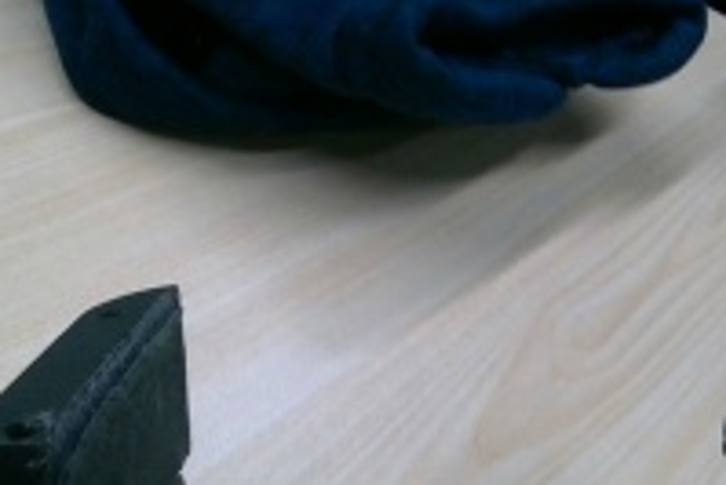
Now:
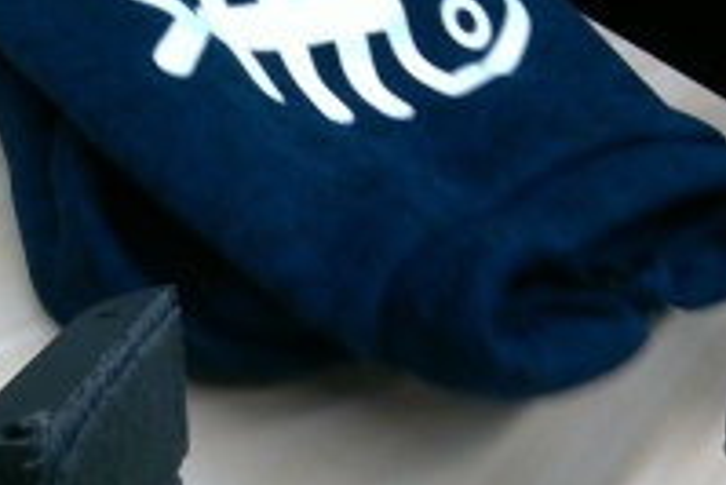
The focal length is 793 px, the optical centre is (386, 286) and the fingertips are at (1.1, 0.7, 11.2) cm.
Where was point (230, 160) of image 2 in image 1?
out of view
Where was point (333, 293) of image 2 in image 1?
[297, 32]
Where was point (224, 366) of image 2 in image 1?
[222, 120]
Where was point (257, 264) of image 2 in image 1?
[238, 16]
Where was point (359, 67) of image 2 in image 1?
out of view
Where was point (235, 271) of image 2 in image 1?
[221, 26]
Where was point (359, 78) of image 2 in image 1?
out of view
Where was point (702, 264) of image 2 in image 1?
[614, 55]
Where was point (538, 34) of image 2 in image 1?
out of view
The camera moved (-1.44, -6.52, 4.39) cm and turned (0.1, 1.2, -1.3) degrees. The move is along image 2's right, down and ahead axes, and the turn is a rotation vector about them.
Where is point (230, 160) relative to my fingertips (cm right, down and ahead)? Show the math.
Same point in image 1: out of view, so can't triangulate
Depth by eye ≈ 16.8 cm
Right of the camera = (x - centre x) · depth / focal length = (230 - 386) · 16.8 / 793 = -3.3 cm
Down from the camera = (y - centre y) · depth / focal length = (160 - 286) · 16.8 / 793 = -2.7 cm
From the fingertips = (right, down, depth) - fingertips = (-3.3, -2.7, 16.8) - (1.1, 0.7, 11.2) = (-4.4, -3.4, 5.6) cm
Between the fingers? no
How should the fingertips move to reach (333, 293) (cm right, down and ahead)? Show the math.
Same point in image 1: (297, 32)
Lens distortion: small
Corrected for the turn = (297, 32) rotated by (-0.1, -1.2, 1.3) degrees = (286, 31)
Shift in y = 31 - 293 = -262 px
Pixels from centre = 31 - 286 = -255 px
Depth = (focal length · move down - pixels from centre · move ahead) / shift = (793 · (-6.52) - (-255) · 4.39) / (-262) = (-5170.36 - (-1119.45)) / (-262) = -4050.91 / (-262) = 15.5 cm
Right of the camera = (x - centre x) · depth / focal length = (333 - 386) · 15.5 / 793 = -1.0 cm
Down from the camera = (y - centre y) · depth / focal length = (293 - 286) · 15.5 / 793 = 0.1 cm
From the fingertips = (right, down, depth) - fingertips = (-1.0, 0.1, 15.5) - (1.1, 0.7, 11.2) = (-2.1, -0.6, 4.3) cm
Between the fingers? no
